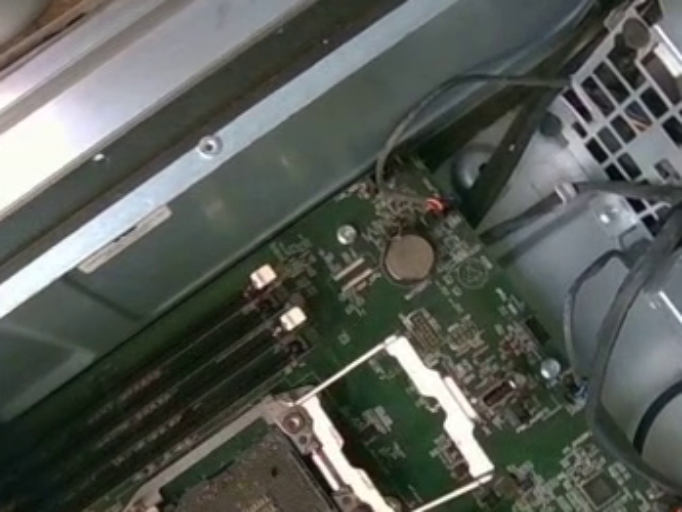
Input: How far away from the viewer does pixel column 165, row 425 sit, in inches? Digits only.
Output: 12.2
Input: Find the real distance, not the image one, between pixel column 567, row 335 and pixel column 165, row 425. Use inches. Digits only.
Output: 6.6
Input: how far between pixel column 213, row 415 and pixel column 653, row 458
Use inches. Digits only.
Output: 7.4
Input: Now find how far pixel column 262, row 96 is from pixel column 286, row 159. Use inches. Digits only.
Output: 2.8
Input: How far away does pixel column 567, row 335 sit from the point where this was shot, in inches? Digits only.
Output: 12.5
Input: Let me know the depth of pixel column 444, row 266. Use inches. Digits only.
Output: 13.0
